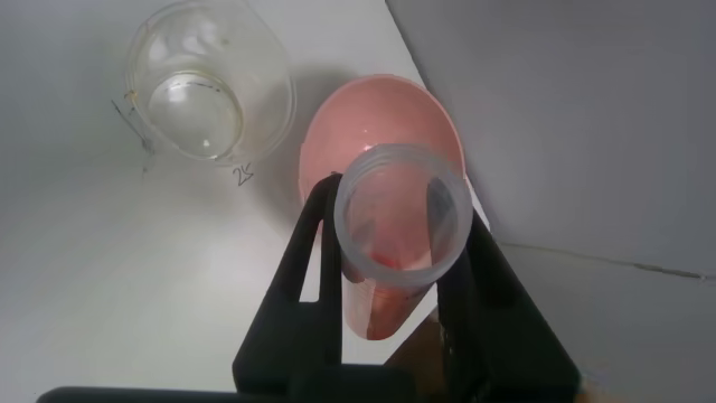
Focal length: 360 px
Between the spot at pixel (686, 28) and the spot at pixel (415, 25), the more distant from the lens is the spot at pixel (415, 25).
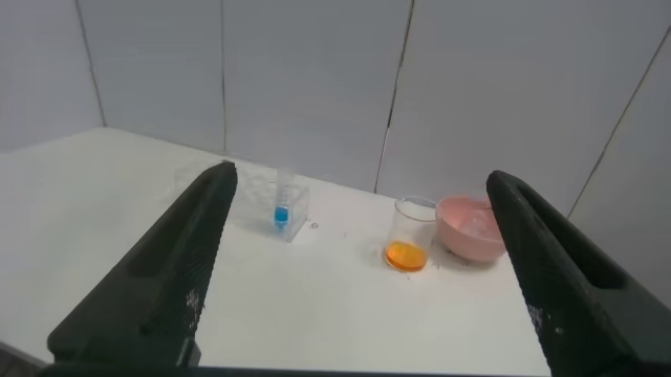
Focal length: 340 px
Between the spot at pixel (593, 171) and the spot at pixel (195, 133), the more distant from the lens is the spot at pixel (195, 133).
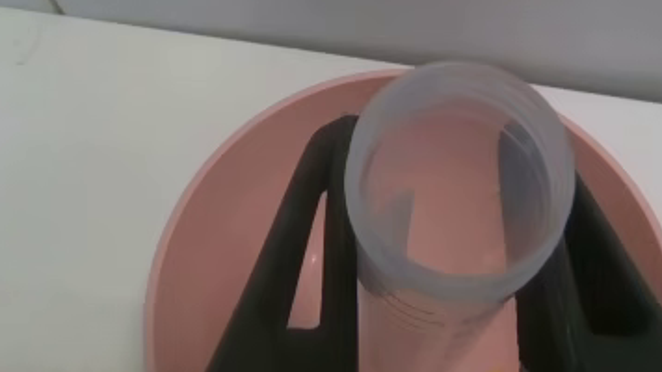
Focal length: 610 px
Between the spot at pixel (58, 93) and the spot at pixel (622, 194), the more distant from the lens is the spot at pixel (58, 93).
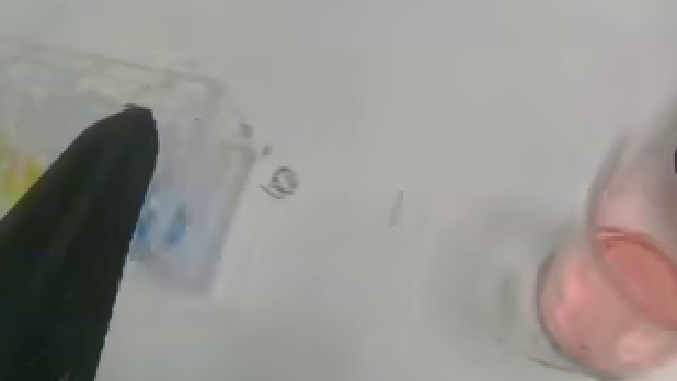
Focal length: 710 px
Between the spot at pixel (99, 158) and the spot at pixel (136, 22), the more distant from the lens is the spot at pixel (136, 22).
